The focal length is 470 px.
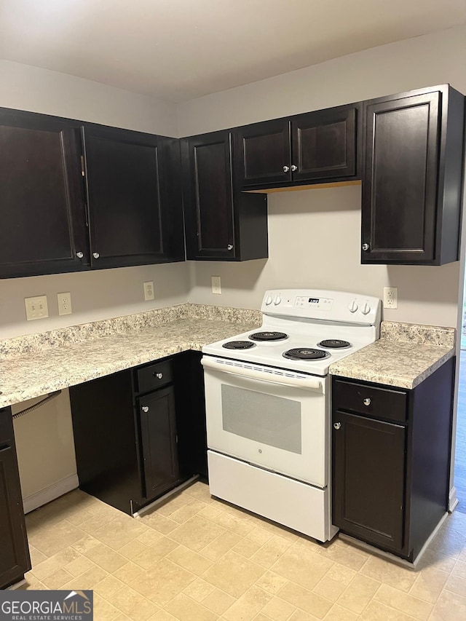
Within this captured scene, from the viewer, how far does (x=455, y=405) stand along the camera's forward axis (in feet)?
7.97

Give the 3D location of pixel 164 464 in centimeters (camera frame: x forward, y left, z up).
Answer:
(260, 38, -85)

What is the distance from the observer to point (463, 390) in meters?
4.34

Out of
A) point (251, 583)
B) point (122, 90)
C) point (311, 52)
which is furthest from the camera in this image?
point (122, 90)

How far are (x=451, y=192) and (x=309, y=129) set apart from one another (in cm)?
75

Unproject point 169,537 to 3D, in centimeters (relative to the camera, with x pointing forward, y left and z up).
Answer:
(234, 32, -114)

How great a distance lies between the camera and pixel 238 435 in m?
2.45

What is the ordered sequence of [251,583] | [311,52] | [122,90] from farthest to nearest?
[122,90], [311,52], [251,583]

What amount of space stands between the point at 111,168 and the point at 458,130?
1705mm

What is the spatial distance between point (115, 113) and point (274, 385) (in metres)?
1.91

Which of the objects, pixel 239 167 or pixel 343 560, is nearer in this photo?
pixel 343 560

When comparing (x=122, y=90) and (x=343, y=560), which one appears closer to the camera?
(x=343, y=560)

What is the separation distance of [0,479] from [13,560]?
367mm

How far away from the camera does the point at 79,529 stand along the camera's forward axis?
2.44m

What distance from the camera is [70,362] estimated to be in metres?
2.30

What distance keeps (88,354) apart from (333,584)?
5.17 ft

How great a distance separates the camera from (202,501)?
2.66 m

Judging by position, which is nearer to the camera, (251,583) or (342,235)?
(251,583)

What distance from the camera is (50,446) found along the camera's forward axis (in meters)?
2.70

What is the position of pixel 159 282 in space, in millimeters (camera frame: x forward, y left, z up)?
(3236, 511, 191)

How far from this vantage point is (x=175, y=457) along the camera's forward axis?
8.75 ft

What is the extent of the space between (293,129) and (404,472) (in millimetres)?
1713

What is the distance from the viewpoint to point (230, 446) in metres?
2.50
